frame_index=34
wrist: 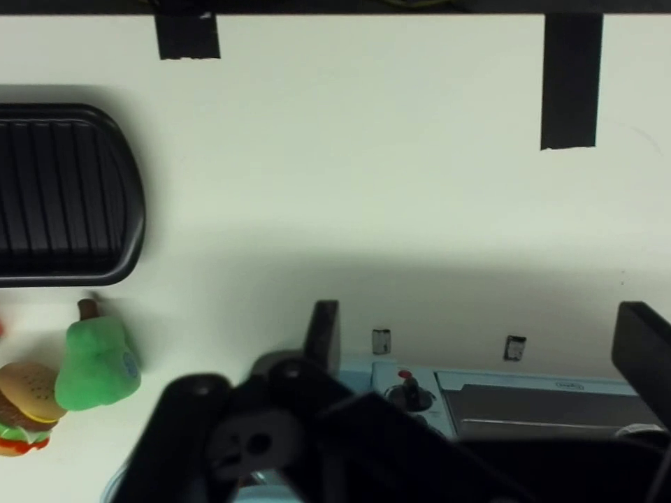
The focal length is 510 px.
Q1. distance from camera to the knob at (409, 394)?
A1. Roughly 42 cm from the viewpoint.

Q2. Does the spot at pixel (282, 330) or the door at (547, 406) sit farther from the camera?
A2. Looks like the spot at pixel (282, 330).

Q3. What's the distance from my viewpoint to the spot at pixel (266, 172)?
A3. Roughly 47 cm from the viewpoint.

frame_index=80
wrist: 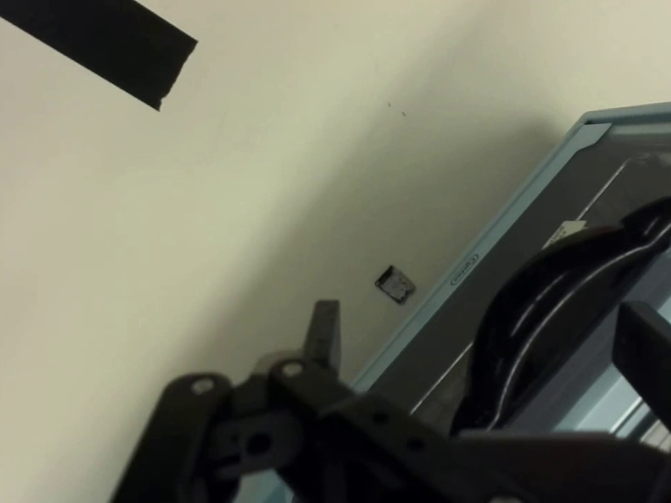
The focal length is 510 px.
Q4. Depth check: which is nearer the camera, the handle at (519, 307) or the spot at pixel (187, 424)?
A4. The nearer one is the spot at pixel (187, 424).

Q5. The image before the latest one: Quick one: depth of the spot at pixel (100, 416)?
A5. 55 cm, roughly.

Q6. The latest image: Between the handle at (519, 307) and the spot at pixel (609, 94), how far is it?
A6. My estimate is 26 cm.

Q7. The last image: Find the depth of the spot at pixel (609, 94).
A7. Approximately 37 cm.

